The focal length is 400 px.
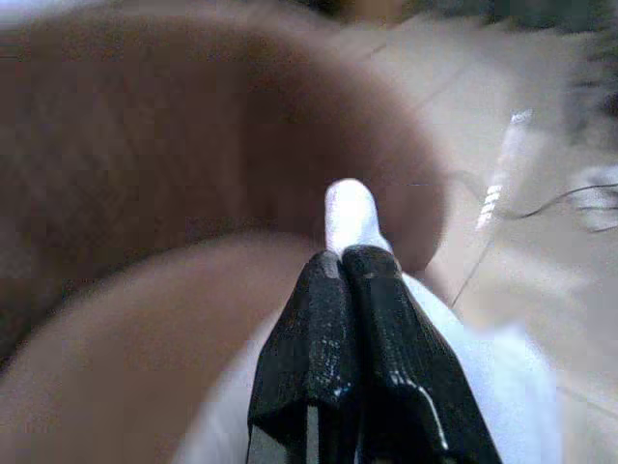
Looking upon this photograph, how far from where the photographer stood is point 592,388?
2.866 feet

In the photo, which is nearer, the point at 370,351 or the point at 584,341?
the point at 370,351

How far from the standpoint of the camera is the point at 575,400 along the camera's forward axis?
86.1 cm

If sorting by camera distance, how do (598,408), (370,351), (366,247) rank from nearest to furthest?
(370,351)
(366,247)
(598,408)

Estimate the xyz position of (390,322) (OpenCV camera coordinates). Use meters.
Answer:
(0.013, 0.014, 0.064)

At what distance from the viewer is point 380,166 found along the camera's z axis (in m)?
0.530

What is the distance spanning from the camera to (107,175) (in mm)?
590

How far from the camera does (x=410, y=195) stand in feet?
1.768

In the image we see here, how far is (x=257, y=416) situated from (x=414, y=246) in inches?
21.45

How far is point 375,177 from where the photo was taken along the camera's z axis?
0.534m

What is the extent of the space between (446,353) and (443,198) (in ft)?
1.765

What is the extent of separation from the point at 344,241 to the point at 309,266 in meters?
0.023

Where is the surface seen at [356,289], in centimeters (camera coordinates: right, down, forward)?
(0.9, 1.1, 7.5)

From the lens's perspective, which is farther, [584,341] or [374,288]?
[584,341]

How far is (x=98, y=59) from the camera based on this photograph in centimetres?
56.4

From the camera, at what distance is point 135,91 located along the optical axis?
578 mm

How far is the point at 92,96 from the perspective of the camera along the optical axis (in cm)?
56.4

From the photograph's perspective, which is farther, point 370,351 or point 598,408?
point 598,408

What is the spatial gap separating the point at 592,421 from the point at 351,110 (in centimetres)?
83.2

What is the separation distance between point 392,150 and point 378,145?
2.0 cm

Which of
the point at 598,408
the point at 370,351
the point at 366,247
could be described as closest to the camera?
the point at 370,351

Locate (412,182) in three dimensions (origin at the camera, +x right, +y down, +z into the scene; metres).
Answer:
(0.137, -0.070, 0.536)

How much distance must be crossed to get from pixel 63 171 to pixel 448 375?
2.105 feet
